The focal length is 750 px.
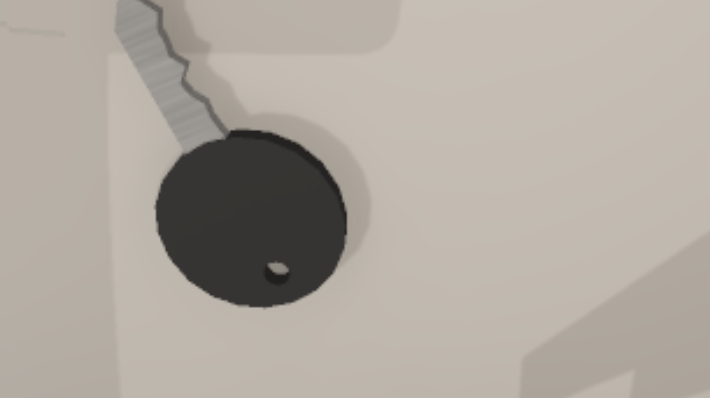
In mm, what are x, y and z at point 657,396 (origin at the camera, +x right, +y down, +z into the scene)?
(53, 34, 124)

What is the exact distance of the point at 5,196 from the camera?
0.12 metres

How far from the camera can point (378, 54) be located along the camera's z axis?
105 millimetres

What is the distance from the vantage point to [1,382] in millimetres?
134

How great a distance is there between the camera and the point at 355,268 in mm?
119

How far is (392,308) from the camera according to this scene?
121 millimetres

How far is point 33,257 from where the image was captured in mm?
123

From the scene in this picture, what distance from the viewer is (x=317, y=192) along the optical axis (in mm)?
110

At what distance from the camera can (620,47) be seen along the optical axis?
101 mm
